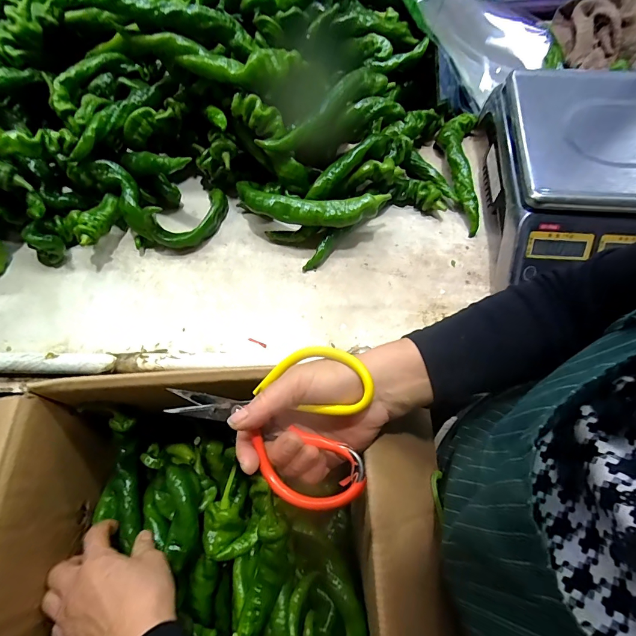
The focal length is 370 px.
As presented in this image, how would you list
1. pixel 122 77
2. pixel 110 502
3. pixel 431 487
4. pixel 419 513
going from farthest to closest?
pixel 122 77 > pixel 110 502 > pixel 431 487 > pixel 419 513

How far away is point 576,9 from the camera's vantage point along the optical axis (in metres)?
0.64

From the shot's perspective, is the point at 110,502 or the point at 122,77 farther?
the point at 122,77

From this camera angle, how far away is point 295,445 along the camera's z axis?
26.1 centimetres

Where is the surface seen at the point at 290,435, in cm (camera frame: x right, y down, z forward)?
(-2.0, 8.4, 26.3)

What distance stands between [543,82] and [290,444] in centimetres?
57.0

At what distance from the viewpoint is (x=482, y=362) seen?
31.8 cm

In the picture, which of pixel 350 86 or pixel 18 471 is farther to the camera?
pixel 350 86

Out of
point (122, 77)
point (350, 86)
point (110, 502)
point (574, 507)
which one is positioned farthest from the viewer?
point (122, 77)

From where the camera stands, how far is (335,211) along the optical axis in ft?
1.59

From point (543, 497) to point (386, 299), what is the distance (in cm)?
31.0

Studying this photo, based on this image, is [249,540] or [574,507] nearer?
[574,507]

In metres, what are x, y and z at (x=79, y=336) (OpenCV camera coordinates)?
(-0.315, 0.025, 0.485)

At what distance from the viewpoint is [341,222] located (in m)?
0.49

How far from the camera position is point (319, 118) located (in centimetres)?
46.8

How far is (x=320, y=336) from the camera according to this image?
48.6 cm

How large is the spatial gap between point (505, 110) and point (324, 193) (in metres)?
0.27

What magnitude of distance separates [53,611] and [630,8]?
1116 millimetres

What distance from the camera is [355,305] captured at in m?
0.50

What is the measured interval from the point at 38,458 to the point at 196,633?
0.765 ft

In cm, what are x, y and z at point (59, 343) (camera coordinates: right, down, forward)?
(-34.1, 3.4, 48.3)

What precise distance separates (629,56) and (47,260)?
979 millimetres

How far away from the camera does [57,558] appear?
0.35 metres
